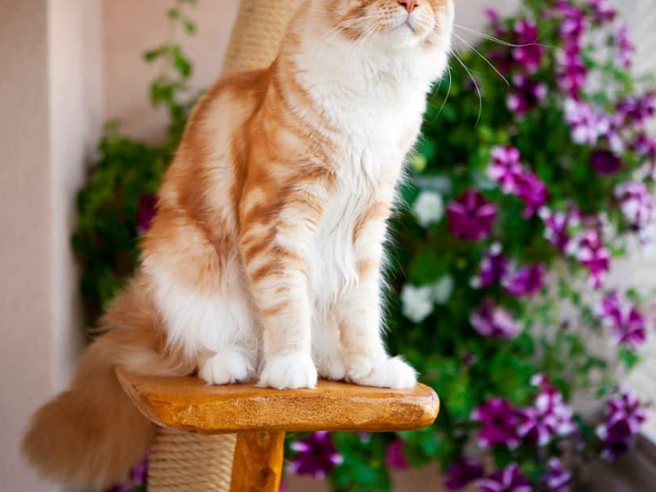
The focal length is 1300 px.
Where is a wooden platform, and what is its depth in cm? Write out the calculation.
Location: (278, 407)
Endpoints: (130, 398), (436, 413)
Apparent span = sqrt((436 - 130)^2 + (413 - 398)^2) = 306 px
Physical span ≈ 25.5 cm
Distance = focal length * physical span / apparent span = 1300 * 25.5 / 306 = 108.3 cm
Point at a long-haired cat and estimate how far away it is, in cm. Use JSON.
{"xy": [278, 207], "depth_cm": 114.5}
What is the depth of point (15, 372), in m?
1.709
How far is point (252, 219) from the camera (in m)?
1.152
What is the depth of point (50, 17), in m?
1.698
